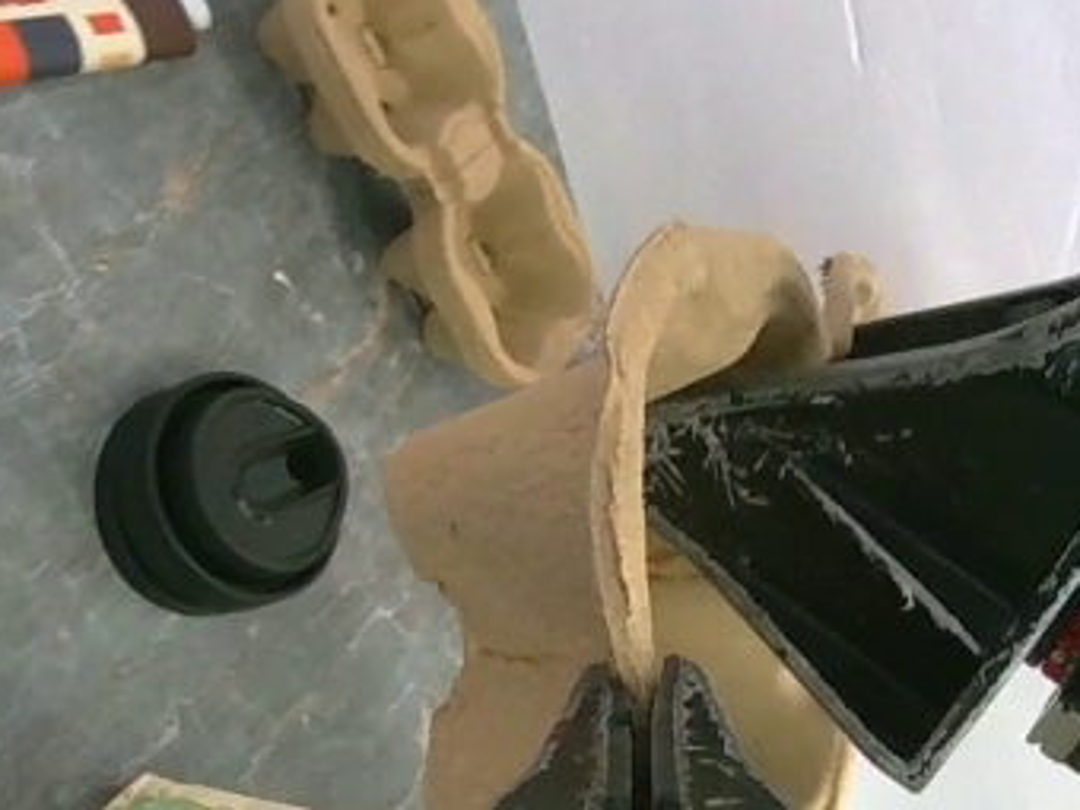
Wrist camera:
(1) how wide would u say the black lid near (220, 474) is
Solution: 9.0 cm
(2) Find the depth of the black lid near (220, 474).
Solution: 44.6 cm
